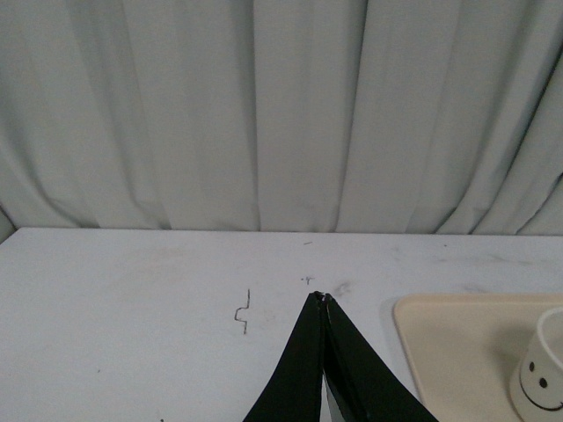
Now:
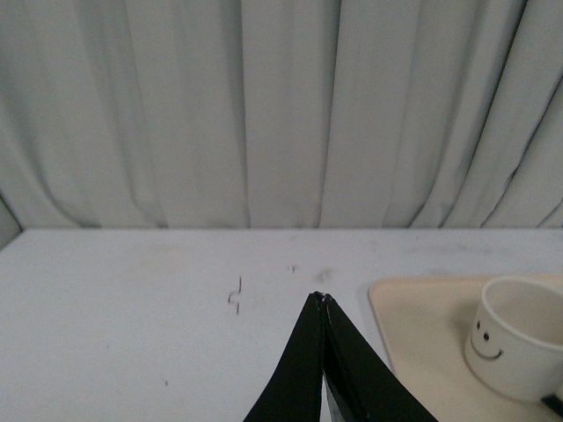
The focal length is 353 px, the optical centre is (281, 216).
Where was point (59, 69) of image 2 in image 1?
[45, 52]
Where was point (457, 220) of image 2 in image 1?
[492, 225]
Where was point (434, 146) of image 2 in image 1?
[471, 144]
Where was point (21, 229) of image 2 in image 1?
[15, 229]
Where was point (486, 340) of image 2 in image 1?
[544, 388]
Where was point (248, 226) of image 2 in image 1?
[258, 229]
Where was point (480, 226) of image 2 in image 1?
[517, 232]
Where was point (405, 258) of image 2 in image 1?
[434, 270]
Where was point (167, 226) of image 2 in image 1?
[170, 227]
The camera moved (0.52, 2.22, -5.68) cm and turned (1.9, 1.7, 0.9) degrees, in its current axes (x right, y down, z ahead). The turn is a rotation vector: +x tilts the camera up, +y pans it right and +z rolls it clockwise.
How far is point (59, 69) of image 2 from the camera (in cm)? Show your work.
In image 1: (45, 52)
Lens distortion: small
Without the rotation = (45, 52) rotated by (-1.9, -1.7, -0.9) degrees = (31, 67)
Shift in x = 31 - 59 = -28 px
Pixels from centre = 31 - 281 = -250 px
Depth = (focal length × move right - pixels from centre × move ahead) / shift = (353 × 0.52 - (-250) × (-5.68)) / (-28) = (183.56 - 1420) / (-28) = -1236.44 / (-28) = 44.2 cm
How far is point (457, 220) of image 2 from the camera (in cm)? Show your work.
In image 1: (492, 225)
Lens distortion: small
Without the rotation = (492, 225) rotated by (-1.9, -1.7, -0.9) degrees = (478, 233)
Shift in x = 478 - 457 = 21 px
Pixels from centre = 478 - 281 = 197 px
Depth = (focal length × move right - pixels from centre × move ahead) / shift = (353 × 0.52 - 197 × (-5.68)) / 21 = (183.56 - (-1118.96)) / 21 = 1302.52 / 21 = 62.0 cm
